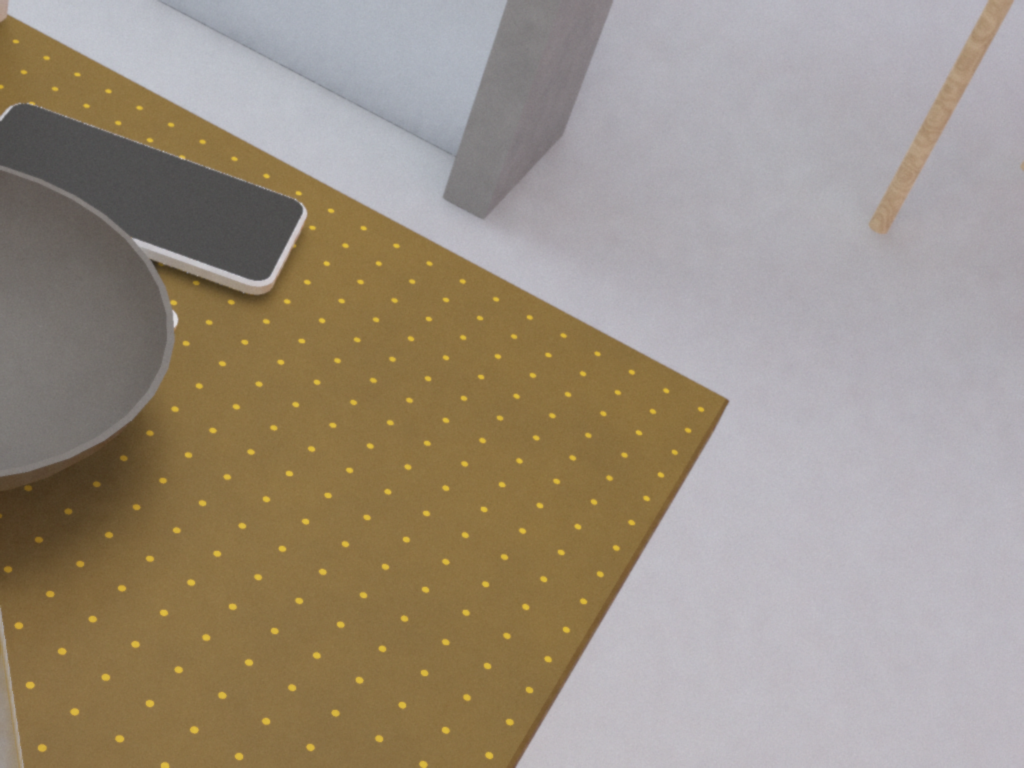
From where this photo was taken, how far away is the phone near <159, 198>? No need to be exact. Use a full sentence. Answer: The depth of the phone near <159, 198> is 3 feet.
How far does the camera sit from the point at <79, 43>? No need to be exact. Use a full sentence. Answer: From the lens, the point at <79, 43> is about 7 feet away.
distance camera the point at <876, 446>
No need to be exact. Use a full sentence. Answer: Relative to the camera, the point at <876, 446> sits at a depth of 7 feet.
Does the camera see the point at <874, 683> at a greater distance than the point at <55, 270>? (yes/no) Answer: Yes
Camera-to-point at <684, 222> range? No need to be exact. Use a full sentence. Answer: The distance from the camera to the point at <684, 222> is 7 feet.
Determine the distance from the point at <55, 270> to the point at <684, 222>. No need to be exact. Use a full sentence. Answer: The distance separating the point at <55, 270> and the point at <684, 222> is roughly 5 feet.
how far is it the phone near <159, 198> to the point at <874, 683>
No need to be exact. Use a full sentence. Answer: Measured in 3D, the distance from the phone near <159, 198> to the point at <874, 683> is 4 feet.
